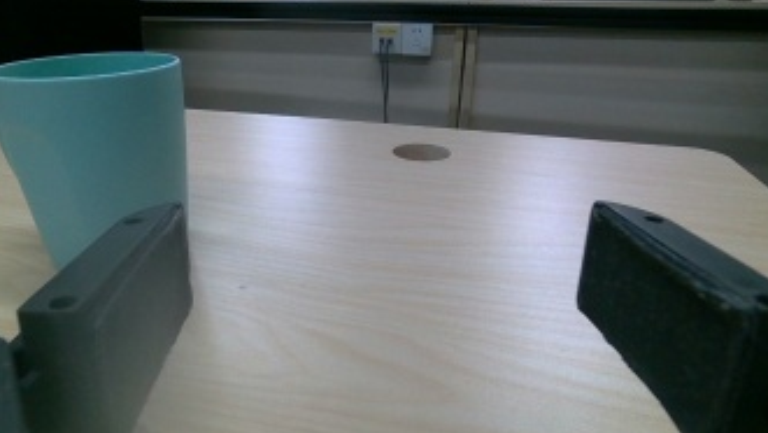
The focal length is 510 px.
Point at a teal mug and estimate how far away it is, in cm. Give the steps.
Location: (87, 110)
Edges: (15, 173), (182, 98)
Span in the image = √((182 − 15)² + (173 − 98)²) = 183 px
Actual span ≈ 8.3 cm
Depth = focal length × actual span / span in the image = 510 × 8.3 / 183 = 23.1 cm
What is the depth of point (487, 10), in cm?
104.6
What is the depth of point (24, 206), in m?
0.339
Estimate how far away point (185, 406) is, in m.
0.175
